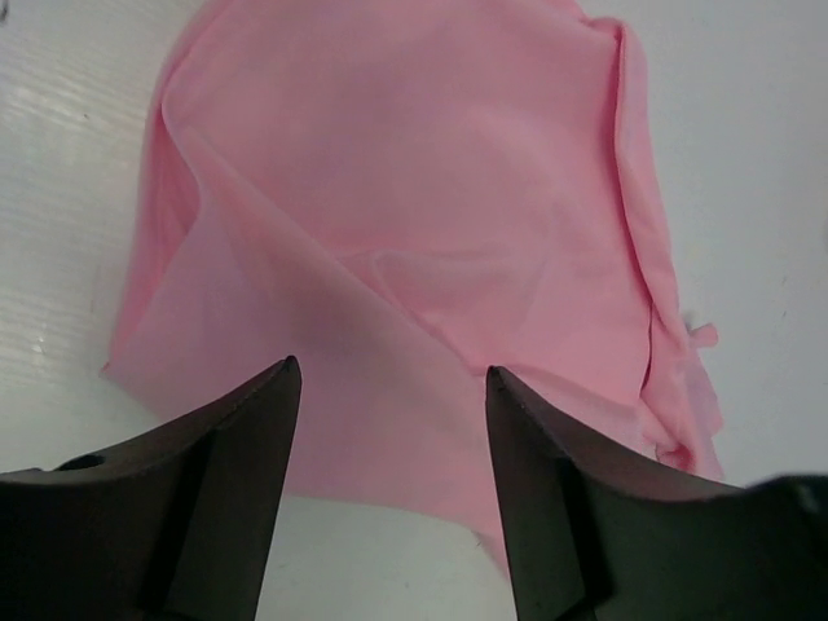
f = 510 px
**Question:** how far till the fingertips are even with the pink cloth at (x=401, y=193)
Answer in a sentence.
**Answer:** Counting only the direction the gripper points, the pink cloth at (x=401, y=193) is ahead of the jaw tips by 5.8 in.

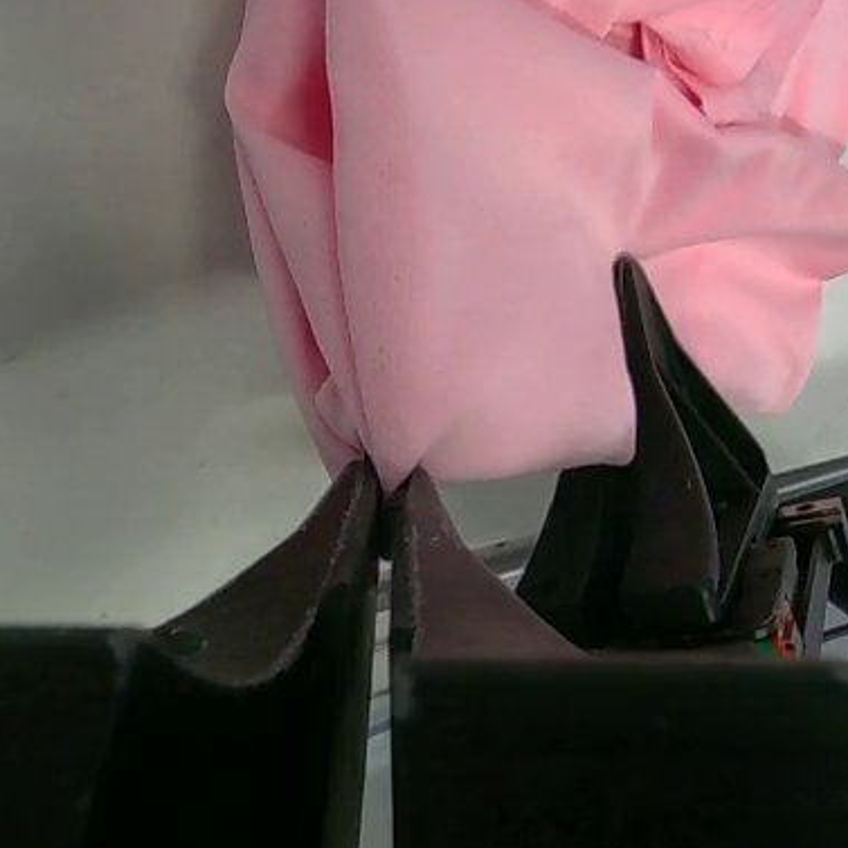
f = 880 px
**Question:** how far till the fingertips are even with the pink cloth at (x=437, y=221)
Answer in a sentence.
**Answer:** Counting only the direction the gripper points, the pink cloth at (x=437, y=221) is ahead of the jaw tips by 1.7 in.

